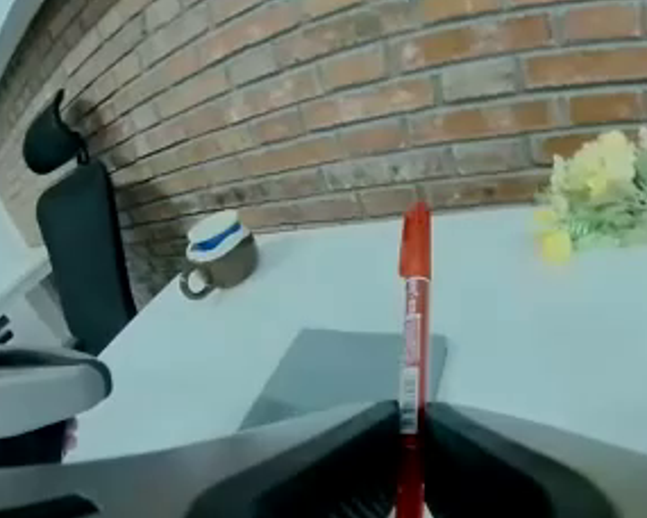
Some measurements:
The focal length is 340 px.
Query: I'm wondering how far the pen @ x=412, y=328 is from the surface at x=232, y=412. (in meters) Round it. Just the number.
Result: 0.25
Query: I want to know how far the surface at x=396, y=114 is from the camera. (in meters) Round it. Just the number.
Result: 0.51
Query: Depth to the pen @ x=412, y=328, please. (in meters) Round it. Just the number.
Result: 0.12
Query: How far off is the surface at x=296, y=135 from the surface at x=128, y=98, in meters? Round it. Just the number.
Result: 0.49
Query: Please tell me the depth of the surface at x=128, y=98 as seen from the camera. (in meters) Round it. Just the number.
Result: 0.77
